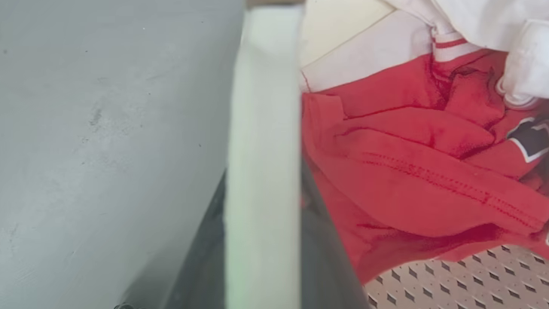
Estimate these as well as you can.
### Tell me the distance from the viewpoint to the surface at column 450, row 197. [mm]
204 millimetres

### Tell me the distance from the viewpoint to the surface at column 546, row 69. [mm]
186 millimetres

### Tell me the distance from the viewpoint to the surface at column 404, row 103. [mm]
229 millimetres

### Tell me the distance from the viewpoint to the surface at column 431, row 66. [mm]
235 millimetres

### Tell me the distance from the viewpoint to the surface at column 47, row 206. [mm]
312 millimetres

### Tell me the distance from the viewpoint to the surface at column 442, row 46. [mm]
226 millimetres

